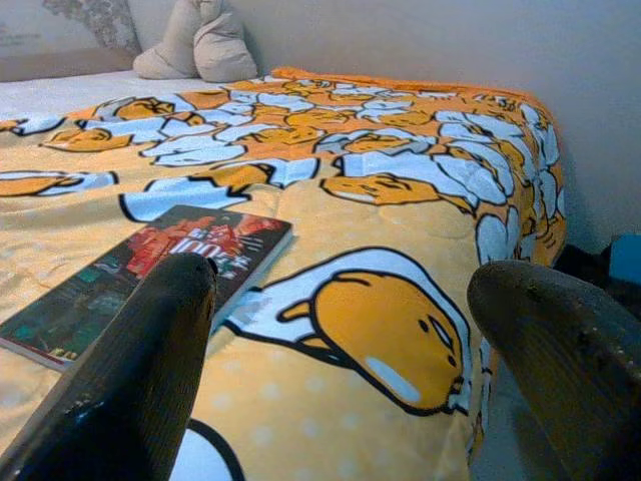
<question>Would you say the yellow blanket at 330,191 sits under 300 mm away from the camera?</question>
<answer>No</answer>
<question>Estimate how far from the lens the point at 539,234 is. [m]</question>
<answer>0.913 m</answer>
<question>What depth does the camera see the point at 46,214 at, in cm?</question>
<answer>42.5 cm</answer>
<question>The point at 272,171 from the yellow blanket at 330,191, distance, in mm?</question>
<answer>95 mm</answer>
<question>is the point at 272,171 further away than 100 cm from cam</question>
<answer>No</answer>
